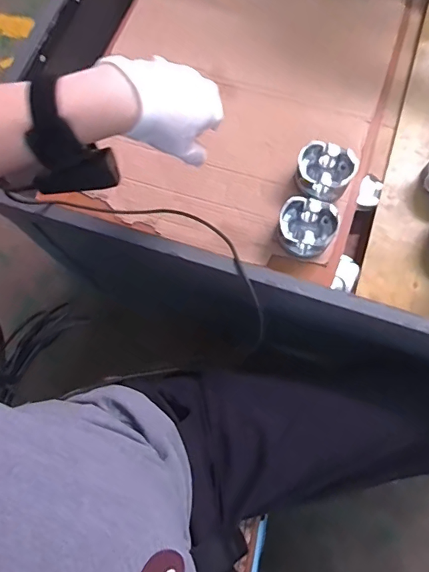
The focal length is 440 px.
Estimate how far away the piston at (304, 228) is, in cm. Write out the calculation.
Endpoints: (308, 198), (308, 260)
Physical size ≈ 9.3 cm
Size in pixels = 260 − 198 = 62 px
Depth = focal length × physical size ÷ size in pixels = 440 × 9.3 ÷ 62 = 66.0 cm
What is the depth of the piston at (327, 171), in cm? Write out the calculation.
Endpoints: (298, 155), (356, 174)
Physical size ≈ 9.6 cm
Size in pixels = √((356 − 298)² + (174 − 155)²) = 61 px
Depth = focal length × physical size ÷ size in pixels = 440 × 9.6 ÷ 61 = 69.2 cm
